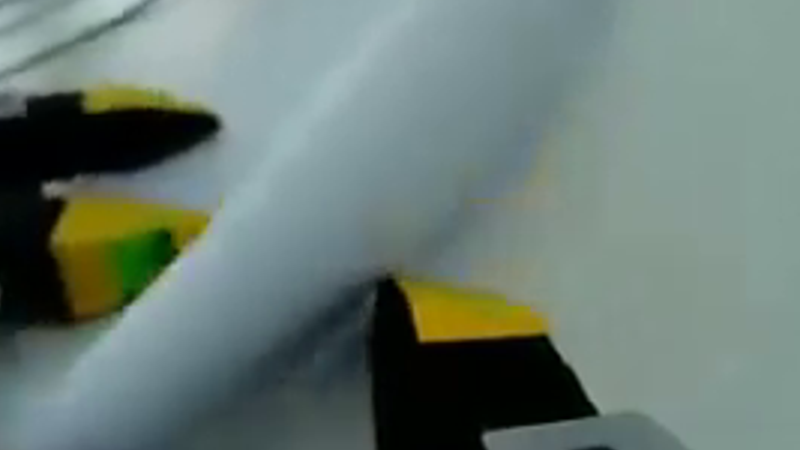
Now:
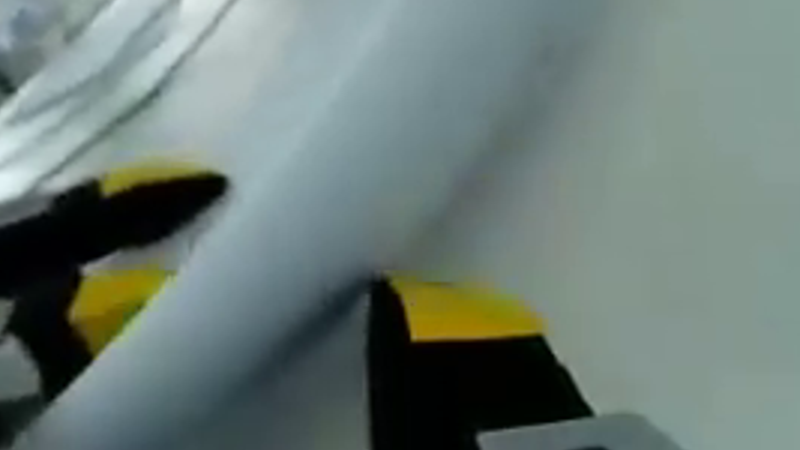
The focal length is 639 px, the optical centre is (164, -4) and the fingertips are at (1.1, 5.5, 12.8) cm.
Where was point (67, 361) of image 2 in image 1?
[38, 292]
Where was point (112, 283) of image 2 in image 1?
[90, 215]
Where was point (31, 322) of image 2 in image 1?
[0, 240]
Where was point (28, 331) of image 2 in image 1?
out of view
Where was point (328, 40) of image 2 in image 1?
[328, 7]
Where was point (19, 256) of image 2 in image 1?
out of view
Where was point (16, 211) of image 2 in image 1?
out of view
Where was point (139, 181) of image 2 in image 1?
[125, 105]
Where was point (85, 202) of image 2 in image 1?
[61, 113]
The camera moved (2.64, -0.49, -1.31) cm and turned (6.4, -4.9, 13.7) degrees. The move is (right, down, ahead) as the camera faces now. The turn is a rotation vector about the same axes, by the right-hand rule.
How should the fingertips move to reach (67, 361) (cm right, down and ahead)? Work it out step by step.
Same point in image 1: (38, 292)
Lens distortion: too large to triangulate
Depth ~ 16.5 cm
Right of the camera ~ -2.9 cm
Down from the camera ~ 10.8 cm
Offset = (right, down, depth) - fingertips = (-2.9, 10.8, 16.5) - (1.1, 5.5, 12.8) = (-4.0, 5.3, 3.7) cm
Would closing now pinch that exact spot? no
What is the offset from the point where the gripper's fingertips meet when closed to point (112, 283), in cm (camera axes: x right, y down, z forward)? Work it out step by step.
Same point in image 1: (90, 215)
Lens distortion: significant, but it mostly cancels in the depth
With the camera's turn undone = (90, 215) rotated by (-6.4, 4.9, -13.7) degrees = (207, 302)
Shift in x = 207 - 112 = 95 px
Pixels from centre = 207 - 164 = 43 px
Depth = (focal length * move right - pixels from centre * move ahead) / shift = (639 * 2.64 - 43 * (-1.31)) / 95 = (1686.96 - (-56.33)) / 95 = 1743.29 / 95 = 18.4 cm
Right of the camera ~ -1.6 cm
Down from the camera ~ 8.9 cm
Offset = (right, down, depth) - fingertips = (-1.6, 8.9, 18.4) - (1.1, 5.5, 12.8) = (-2.7, 3.4, 5.6) cm
Would closing now pinch that exact spot? no
